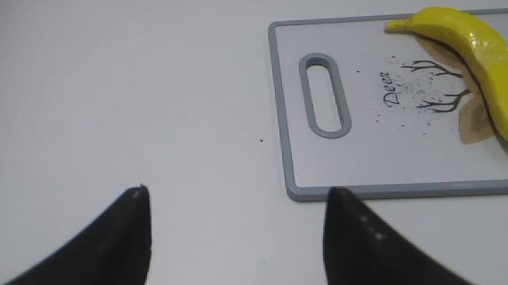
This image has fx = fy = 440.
The handle has a width of 0.040m.
The cutting board has a depth from the camera of 0.405m.
Relative to the camera, the handle sits at a depth of 0.463m.
